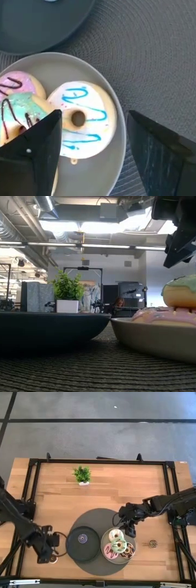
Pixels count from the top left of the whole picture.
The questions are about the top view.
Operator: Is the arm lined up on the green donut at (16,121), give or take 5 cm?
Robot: Nope.
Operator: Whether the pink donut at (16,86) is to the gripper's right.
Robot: Nope.
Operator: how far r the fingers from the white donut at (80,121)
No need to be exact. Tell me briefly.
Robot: approx 9 cm
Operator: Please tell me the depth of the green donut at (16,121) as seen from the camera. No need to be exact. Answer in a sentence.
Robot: The depth is 18 cm.
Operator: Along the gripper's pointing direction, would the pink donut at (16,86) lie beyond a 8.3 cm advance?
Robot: Yep.
